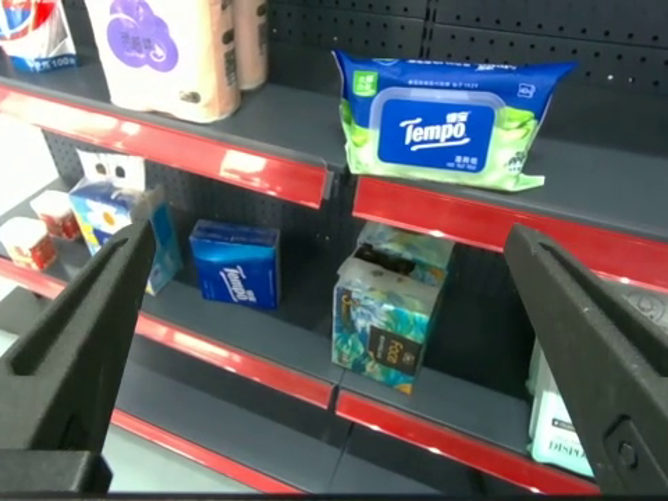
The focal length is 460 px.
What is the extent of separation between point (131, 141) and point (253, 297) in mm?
364

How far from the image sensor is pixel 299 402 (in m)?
1.063

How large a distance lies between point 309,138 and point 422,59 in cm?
27.1

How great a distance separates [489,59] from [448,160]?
28.5 centimetres

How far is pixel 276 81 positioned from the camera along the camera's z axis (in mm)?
587

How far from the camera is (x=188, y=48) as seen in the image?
443mm

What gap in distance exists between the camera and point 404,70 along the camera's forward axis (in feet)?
1.335

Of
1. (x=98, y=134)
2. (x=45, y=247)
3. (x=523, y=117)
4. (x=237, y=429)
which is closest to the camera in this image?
(x=523, y=117)

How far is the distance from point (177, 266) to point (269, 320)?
217 millimetres

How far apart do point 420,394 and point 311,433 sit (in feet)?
1.296

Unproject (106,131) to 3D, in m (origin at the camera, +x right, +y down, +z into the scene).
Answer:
(-0.263, -0.138, 0.516)

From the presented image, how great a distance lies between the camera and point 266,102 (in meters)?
0.537

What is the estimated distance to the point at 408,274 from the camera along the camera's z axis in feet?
2.054

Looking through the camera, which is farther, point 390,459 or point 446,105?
point 390,459

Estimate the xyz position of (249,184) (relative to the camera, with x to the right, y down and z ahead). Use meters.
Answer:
(-0.087, -0.068, 0.470)

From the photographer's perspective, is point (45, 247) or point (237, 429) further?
point (237, 429)

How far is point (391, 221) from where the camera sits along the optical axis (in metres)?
0.443

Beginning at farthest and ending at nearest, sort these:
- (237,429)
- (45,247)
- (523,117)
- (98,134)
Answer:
(237,429) → (45,247) → (98,134) → (523,117)

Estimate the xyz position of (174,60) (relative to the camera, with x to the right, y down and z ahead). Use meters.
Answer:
(-0.160, -0.190, 0.452)

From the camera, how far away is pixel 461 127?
405 mm

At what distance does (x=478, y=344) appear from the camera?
797 millimetres

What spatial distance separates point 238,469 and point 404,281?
617mm
